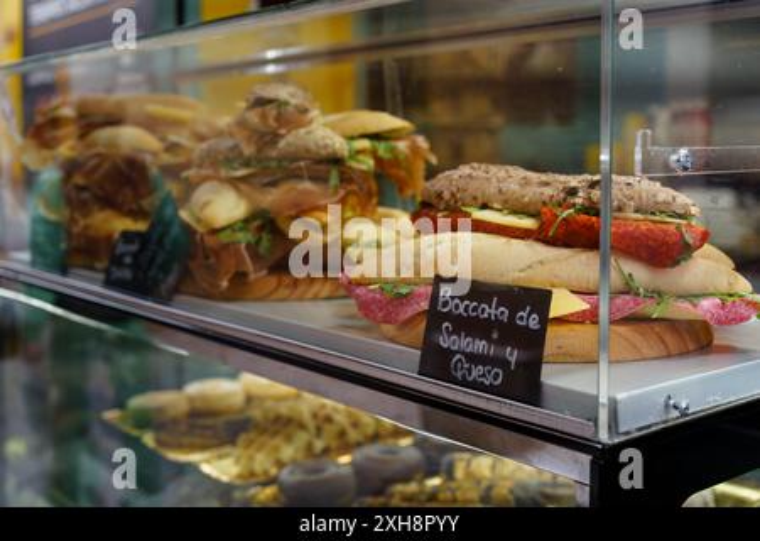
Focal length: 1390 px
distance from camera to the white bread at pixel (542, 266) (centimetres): 77
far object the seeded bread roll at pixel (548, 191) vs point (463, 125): point (463, 125)
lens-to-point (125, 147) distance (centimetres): 118
